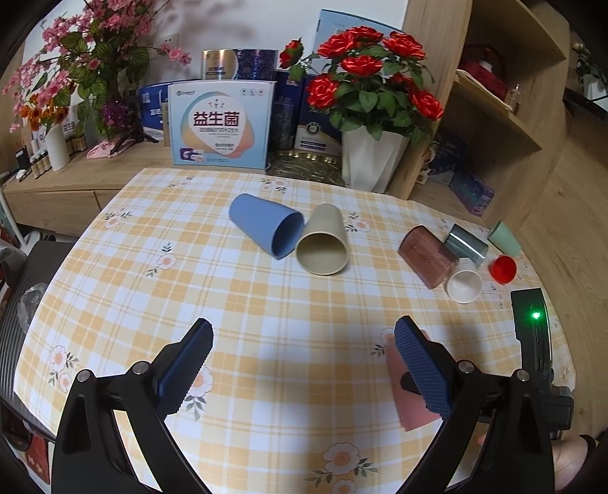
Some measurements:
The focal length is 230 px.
nearest pick (the surface at (340, 350), the surface at (231, 227)) = surface at (340, 350)
the surface at (231, 227) to the surface at (340, 350) straight line (inches) = 10
closest between the surface at (257, 61) and the surface at (299, 141) = surface at (257, 61)
more remote of the surface at (240, 103) and the surface at (159, 246) = surface at (240, 103)
